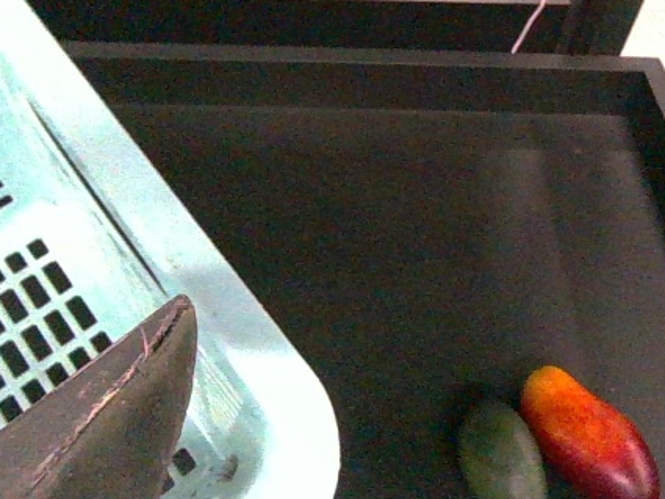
Along the gripper's pointing direction, would the green fruit lie beyond a 50 cm advance? True or false? -> False
tcp to the basket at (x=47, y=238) along the approach axis, how far
Use centimeters. Number only. -> 23.7
Tell me if the green fruit is further right than the fingers. True or false? -> True
How far left or right should I steer the arm to line up with the basket? Use centimeters. -> left: 22.7
Vertically, in the tool's frame, how far is it from the tool tip's line to the green fruit? Use centimeters. -> down: 31.8
